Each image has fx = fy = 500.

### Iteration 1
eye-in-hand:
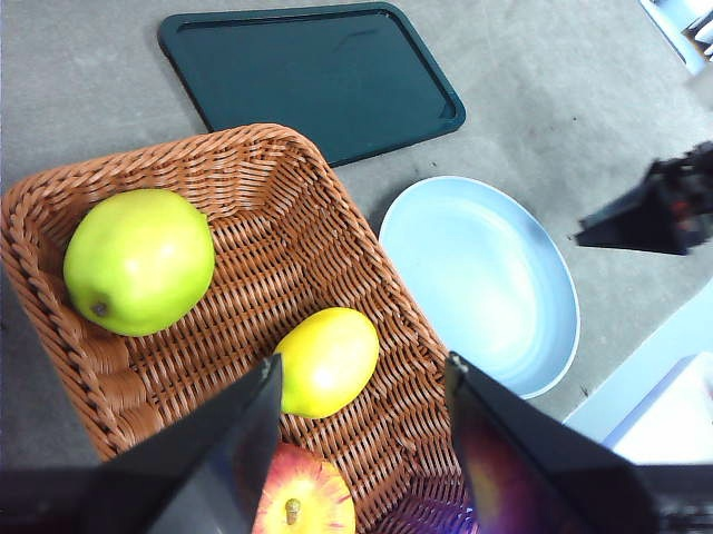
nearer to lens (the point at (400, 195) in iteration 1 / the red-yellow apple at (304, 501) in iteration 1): the red-yellow apple at (304, 501) in iteration 1

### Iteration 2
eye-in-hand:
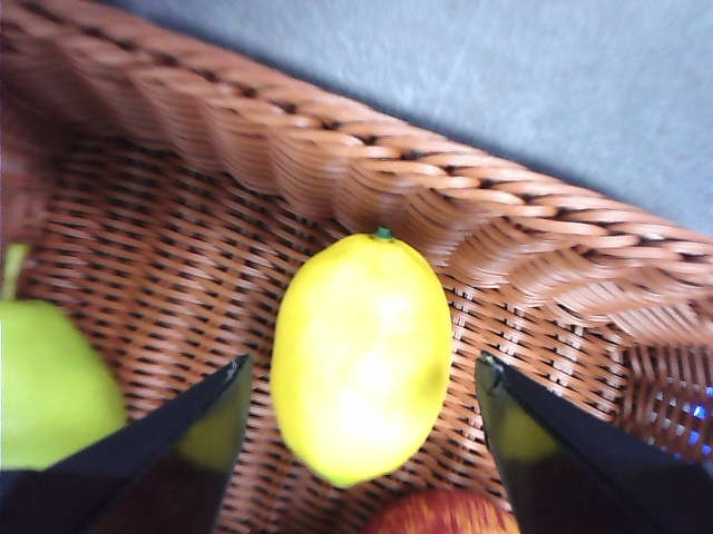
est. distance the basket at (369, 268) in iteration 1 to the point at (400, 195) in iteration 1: 112 millimeters
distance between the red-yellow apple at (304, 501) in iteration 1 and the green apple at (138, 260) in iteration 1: 141 millimeters

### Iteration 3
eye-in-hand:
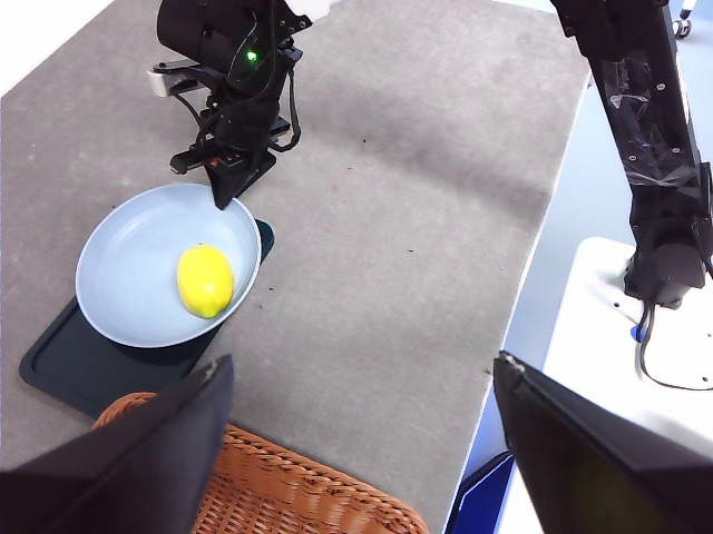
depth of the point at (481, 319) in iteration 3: 542 millimeters
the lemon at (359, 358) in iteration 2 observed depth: 141 millimeters
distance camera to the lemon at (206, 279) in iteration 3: 508 millimeters
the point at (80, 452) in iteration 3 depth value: 83 millimeters
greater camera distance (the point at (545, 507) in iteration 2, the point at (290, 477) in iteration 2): the point at (290, 477) in iteration 2
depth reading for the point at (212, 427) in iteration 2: 103 millimeters
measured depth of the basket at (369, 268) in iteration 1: 339 millimeters
